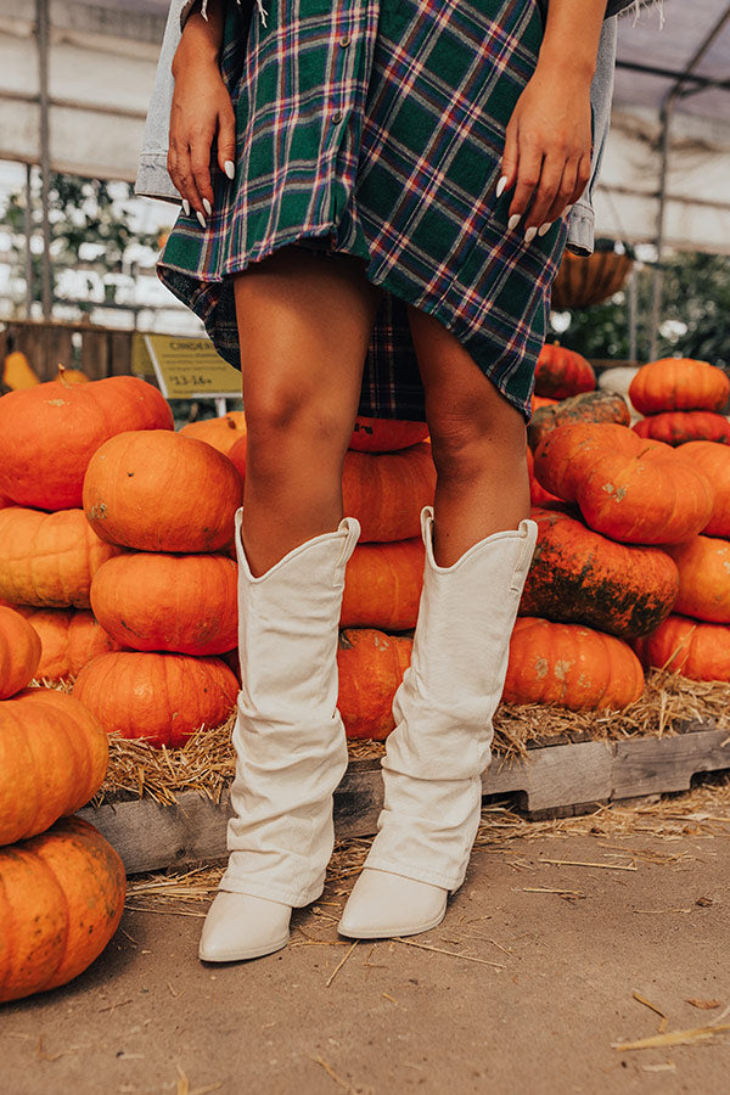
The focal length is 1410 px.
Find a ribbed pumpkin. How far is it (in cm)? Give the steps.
Pixel: (157, 694)
Opposite edges: (73, 691), (236, 696)
Size in pixels = sqrt((236 - 73)**2 + (696 - 691)**2) = 163 px
Actual size ~ 17.7 cm
Depth = focal length * actual size / size in pixels = 1410 * 17.7 / 163 = 153.1 cm
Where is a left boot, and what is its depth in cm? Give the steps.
Pixel: (442, 736)
Opposite edges: (391, 933), (493, 535)
Size in pixels = sqrt((493 - 391)**2 + (933 - 535)**2) = 411 px
Actual size ~ 39.3 cm
Depth = focal length * actual size / size in pixels = 1410 * 39.3 / 411 = 134.8 cm
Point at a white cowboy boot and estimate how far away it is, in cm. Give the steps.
Pixel: (284, 743)
Opposite edges: (254, 955), (313, 539)
Size in pixels = sqrt((313 - 254)**2 + (955 - 539)**2) = 420 px
Actual size ~ 38.2 cm
Depth = focal length * actual size / size in pixels = 1410 * 38.2 / 420 = 128.2 cm
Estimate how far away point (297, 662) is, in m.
1.275
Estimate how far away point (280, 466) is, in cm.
124.8
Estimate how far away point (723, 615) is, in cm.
190.7
